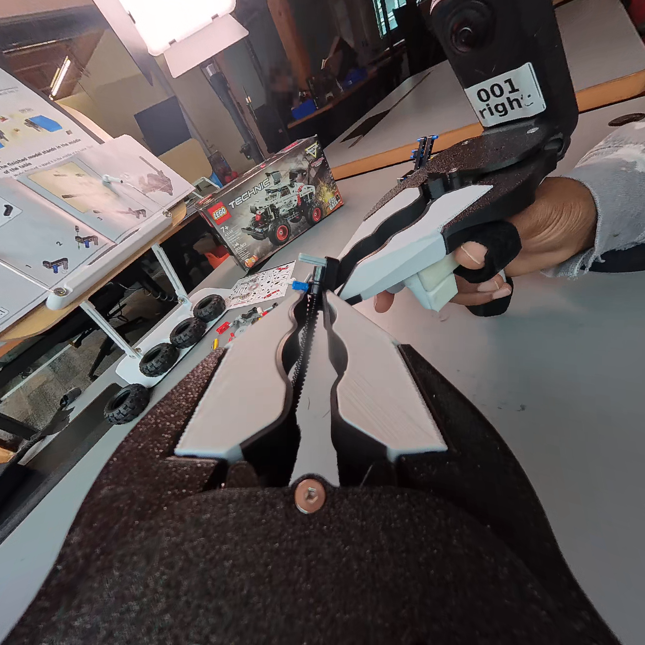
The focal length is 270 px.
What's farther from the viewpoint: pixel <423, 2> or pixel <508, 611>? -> pixel <423, 2>
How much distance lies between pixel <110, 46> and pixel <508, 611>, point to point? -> 5085 mm
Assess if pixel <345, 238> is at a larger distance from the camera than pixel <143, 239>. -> yes
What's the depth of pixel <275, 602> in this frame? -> 40 mm
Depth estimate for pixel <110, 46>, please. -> 3110 mm
